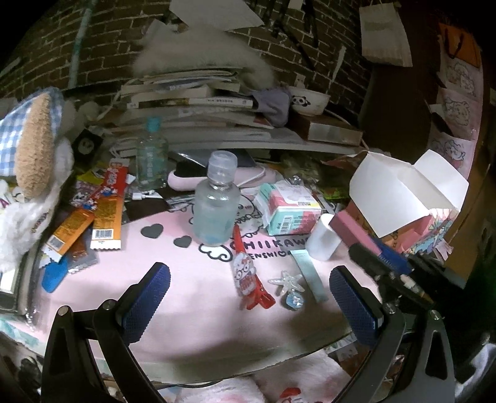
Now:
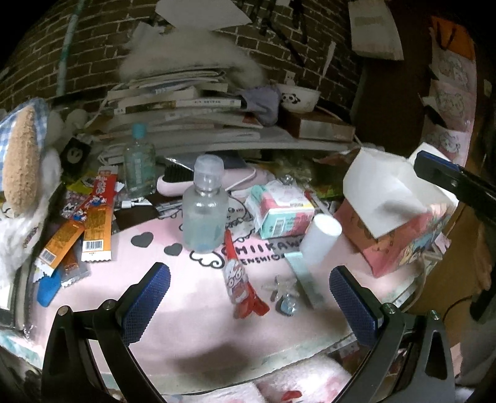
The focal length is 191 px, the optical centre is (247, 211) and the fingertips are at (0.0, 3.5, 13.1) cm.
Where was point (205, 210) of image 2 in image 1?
[217, 204]
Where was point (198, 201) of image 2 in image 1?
[211, 195]
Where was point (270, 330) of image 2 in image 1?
[275, 323]
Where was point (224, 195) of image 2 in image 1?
[235, 190]
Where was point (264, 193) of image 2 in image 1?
[274, 191]
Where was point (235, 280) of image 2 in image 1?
[243, 273]
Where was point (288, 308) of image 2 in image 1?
[293, 302]
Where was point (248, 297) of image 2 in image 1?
[255, 289]
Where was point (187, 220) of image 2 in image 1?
[198, 214]
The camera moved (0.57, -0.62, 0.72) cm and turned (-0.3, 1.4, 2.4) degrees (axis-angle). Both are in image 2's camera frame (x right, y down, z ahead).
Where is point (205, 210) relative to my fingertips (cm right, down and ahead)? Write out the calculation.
In image 1: (217, 204)
Lens distortion: small
Without the rotation = (217, 204) rotated by (0.3, -1.4, -2.4) degrees = (212, 204)
Disparity in x = 212 − 205 = 7 px, too small to triangulate
Depth by eye ≈ 17.8 cm
Right of the camera = (x − centre x) × depth / focal length = (205 − 247) × 17.8 / 191 = -3.9 cm
Down from the camera = (y − centre y) × depth / focal length = (210 − 211) × 17.8 / 191 = -0.1 cm
Offset = (right, down, depth) − fingertips = (-3.9, -0.1, 17.8) − (0.0, 3.5, 13.1) = (-3.9, -3.6, 4.7) cm
Between the fingers? no
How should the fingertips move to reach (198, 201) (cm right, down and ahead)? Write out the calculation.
In image 1: (211, 195)
Lens distortion: small
Without the rotation = (211, 195) rotated by (0.3, -1.4, -2.4) degrees = (205, 196)
Disparity in x = 205 − 198 = 7 px, too small to triangulate
Depth by eye ≈ 17.6 cm
Right of the camera = (x − centre x) × depth / focal length = (198 − 247) × 17.6 / 191 = -4.5 cm
Down from the camera = (y − centre y) × depth / focal length = (201 − 211) × 17.6 / 191 = -0.9 cm
Offset = (right, down, depth) − fingertips = (-4.5, -0.9, 17.6) − (0.0, 3.5, 13.1) = (-4.5, -4.4, 4.5) cm
Between the fingers? no
